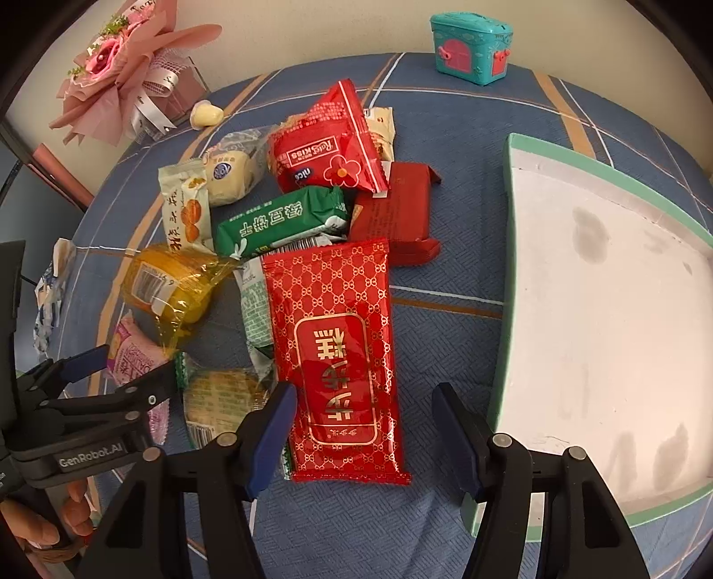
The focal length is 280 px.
Give the pixel coordinates of the pink Swiss roll packet. It may not be in the frame, in which case answer "not visible".
(129,352)
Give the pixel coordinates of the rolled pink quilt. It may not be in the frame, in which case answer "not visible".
not visible
How far is the long red packet from where the picture was taken? I need it in cm. Answer in a sentence. It may not be in the frame, in which case answer "not visible".
The z-distance from the camera to the long red packet is 11.5cm.
Say how far the spot at (592,369) is from the spot at (568,389). I need it in cm. Answer in a sentence.
The distance of the spot at (592,369) from the spot at (568,389) is about 2.1cm.
At which pixel can you see the tray, and how far away, in cm? It may not be in the frame, in which case answer "not visible".
(504,356), 10.5cm
So how far is the spot at (253,435) from the spot at (513,455)? I need it in cm. Answer in a sentence.
Measured in 3D, the distance from the spot at (253,435) to the spot at (513,455) is 7.8cm.
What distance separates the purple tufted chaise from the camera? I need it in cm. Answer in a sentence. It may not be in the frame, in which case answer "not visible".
not visible
